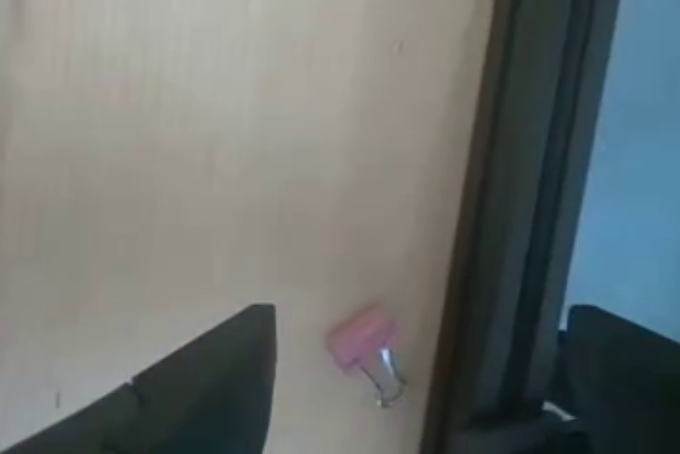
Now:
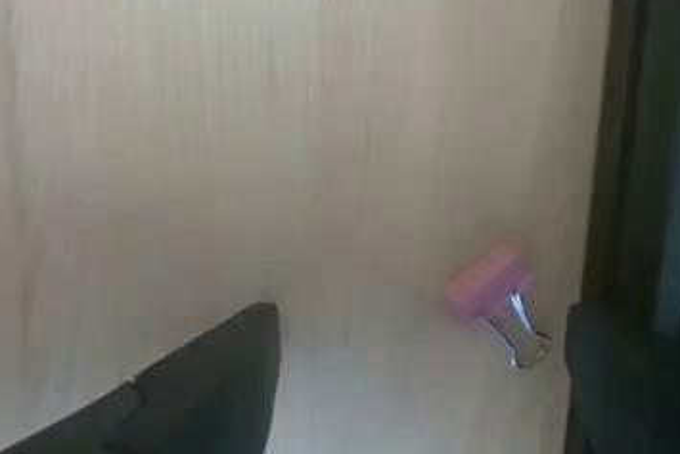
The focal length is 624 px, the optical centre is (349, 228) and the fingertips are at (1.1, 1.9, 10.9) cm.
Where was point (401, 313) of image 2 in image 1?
[291, 356]
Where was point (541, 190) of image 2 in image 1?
[408, 269]
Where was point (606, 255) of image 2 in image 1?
[452, 323]
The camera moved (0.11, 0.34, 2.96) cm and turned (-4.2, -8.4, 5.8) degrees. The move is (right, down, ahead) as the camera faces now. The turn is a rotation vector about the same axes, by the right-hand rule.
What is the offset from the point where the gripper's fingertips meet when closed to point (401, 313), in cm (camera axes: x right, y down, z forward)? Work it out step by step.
Same point in image 1: (291, 356)
Lens distortion: small
Corrected for the turn = (291, 356) rotated by (4.2, 8.4, -5.8) degrees = (393, 309)
Disparity in x = 393 - 401 = -8 px, too small to triangulate
Depth by eye ≈ 10.9 cm
Right of the camera = (x - centre x) × depth / focal length = (401 - 349) × 10.9 / 624 = 0.9 cm
Down from the camera = (y - centre y) × depth / focal length = (313 - 228) × 10.9 / 624 = 1.5 cm
Offset = (right, down, depth) - fingertips = (0.9, 1.5, 10.9) - (1.1, 1.9, 10.9) = (-0.2, -0.4, 0.0) cm
If I closed now, would that point be between the fingertips? yes
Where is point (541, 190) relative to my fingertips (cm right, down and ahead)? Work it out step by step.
Same point in image 1: (408, 269)
Lens distortion: small
Corrected for the turn = (408, 269) rotated by (4.2, 8.4, -5.8) degrees = (504, 213)
Disparity in x = 504 - 541 = -37 px
Pixels from centre = 504 - 349 = 155 px
Depth = (focal length × move right - pixels from centre × move ahead) / disparity = (624 × 0.11 - 155 × 2.96) / (-37) = (68.64 - 458.8) / (-37) = -390.16 / (-37) = 10.5 cm
Right of the camera = (x - centre x) × depth / focal length = (541 - 349) × 10.5 / 624 = 3.2 cm
Down from the camera = (y - centre y) × depth / focal length = (190 - 228) × 10.5 / 624 = -0.6 cm
Offset = (right, down, depth) - fingertips = (3.2, -0.6, 10.5) - (1.1, 1.9, 10.9) = (2.1, -2.5, -0.4) cm
If I closed now, would that point be between the fingertips? no
